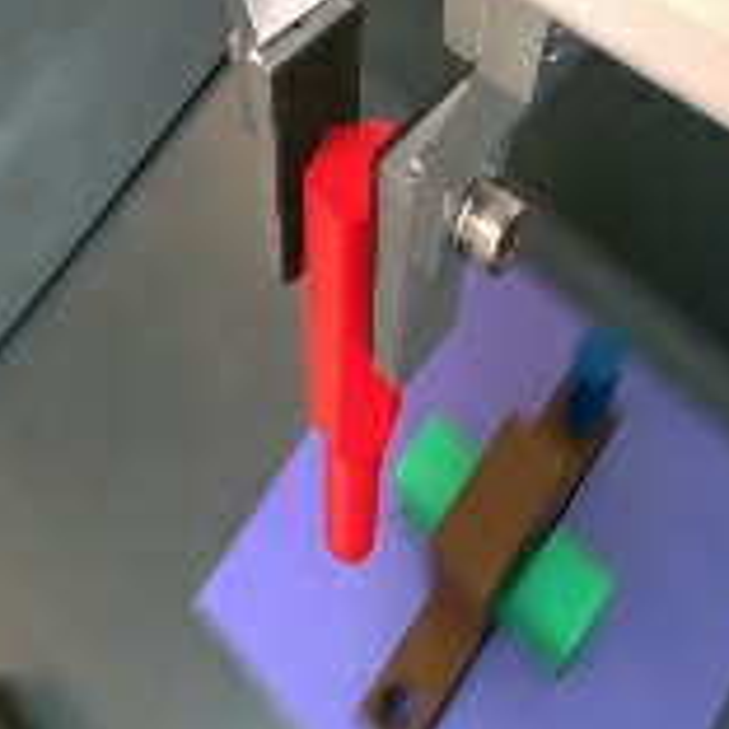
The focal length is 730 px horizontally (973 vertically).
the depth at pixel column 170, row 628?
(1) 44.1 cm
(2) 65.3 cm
(1) 44.1 cm
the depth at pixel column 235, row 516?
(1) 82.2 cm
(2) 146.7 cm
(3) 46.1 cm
(3) 46.1 cm
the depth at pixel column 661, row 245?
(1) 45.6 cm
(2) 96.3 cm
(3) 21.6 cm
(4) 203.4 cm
(1) 45.6 cm
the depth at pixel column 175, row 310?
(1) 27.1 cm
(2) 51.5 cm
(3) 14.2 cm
(2) 51.5 cm
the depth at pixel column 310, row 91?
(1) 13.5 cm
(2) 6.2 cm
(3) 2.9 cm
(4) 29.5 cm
(1) 13.5 cm
